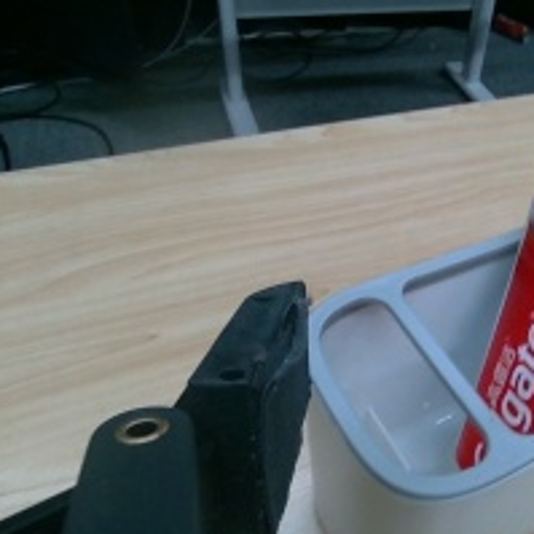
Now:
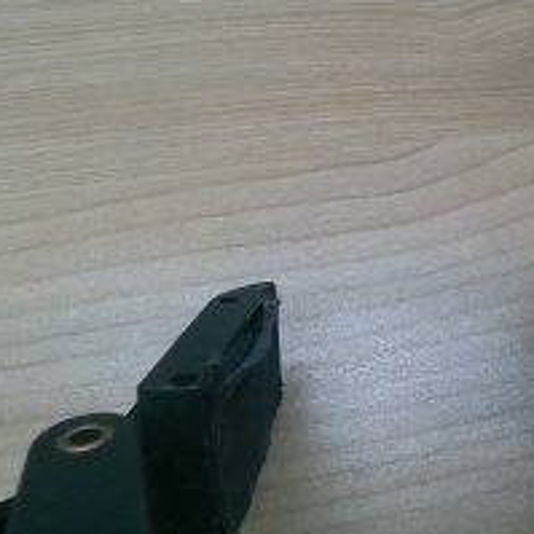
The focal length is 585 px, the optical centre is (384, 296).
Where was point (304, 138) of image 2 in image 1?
out of view
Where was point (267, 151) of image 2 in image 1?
out of view
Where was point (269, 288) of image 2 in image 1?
on the gripper
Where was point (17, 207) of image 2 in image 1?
out of view
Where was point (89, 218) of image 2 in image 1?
out of view
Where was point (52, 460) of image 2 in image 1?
on the gripper
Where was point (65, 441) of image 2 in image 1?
on the gripper
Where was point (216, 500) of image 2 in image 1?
on the gripper
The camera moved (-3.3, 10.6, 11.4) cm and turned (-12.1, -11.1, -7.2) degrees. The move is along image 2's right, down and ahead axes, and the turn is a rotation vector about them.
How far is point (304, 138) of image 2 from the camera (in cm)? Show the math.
Match in image 1: out of view, so can't triangulate
Depth by eye ≈ 14.1 cm
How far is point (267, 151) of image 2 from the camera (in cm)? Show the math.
Match in image 1: out of view, so can't triangulate
Depth by eye ≈ 13.8 cm
